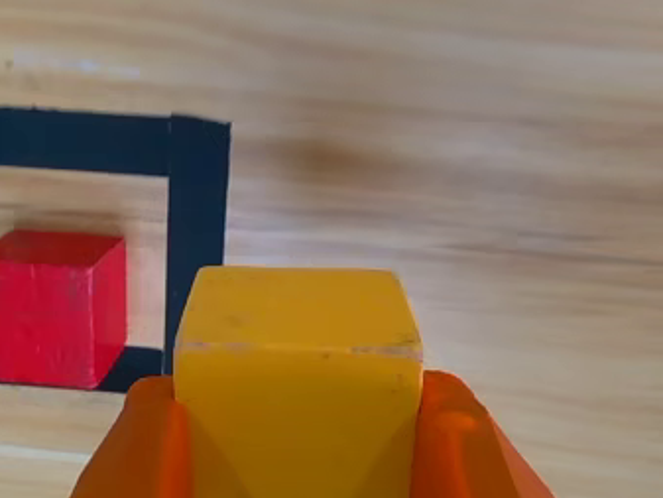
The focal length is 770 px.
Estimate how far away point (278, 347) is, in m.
0.126
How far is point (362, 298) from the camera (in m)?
0.142
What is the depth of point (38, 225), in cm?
26.8
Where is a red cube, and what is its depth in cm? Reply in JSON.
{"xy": [44, 288], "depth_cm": 23.3}
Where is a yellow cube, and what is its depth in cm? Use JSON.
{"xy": [298, 363], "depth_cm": 12.6}
